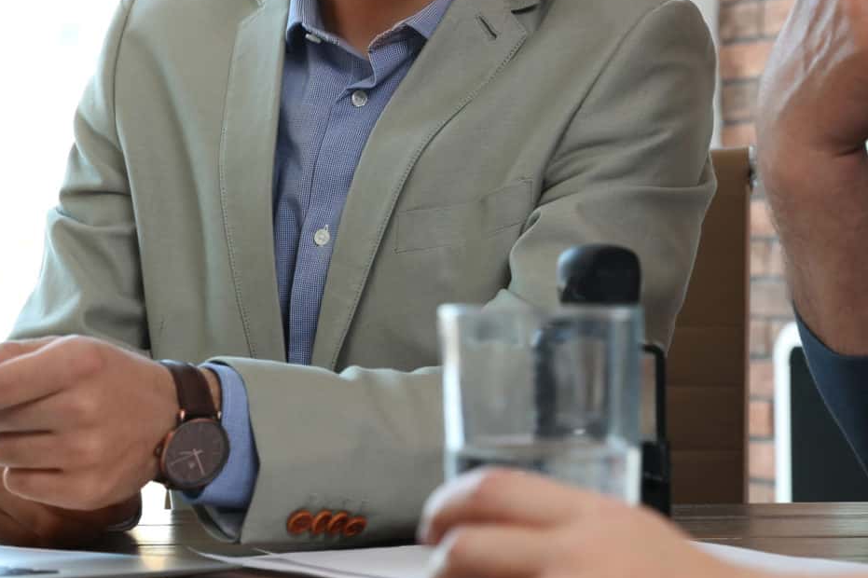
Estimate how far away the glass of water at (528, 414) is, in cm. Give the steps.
Opposite edges: (443, 401), (642, 401)
True size ≈ 8.2 cm
Size in the image = 642 − 443 = 199 px
Focal length ≈ 2220 px
Distance = focal length × true size ÷ size in the image = 2220 × 8.2 ÷ 199 = 91.5 cm
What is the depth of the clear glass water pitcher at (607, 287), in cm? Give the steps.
Opposite edges: (587, 244), (665, 515)
True size ≈ 14.3 cm
Size in the image = √((665 − 587)² + (515 − 244)²) = 282 px
Distance = focal length × true size ÷ size in the image = 2220 × 14.3 ÷ 282 = 112.6 cm
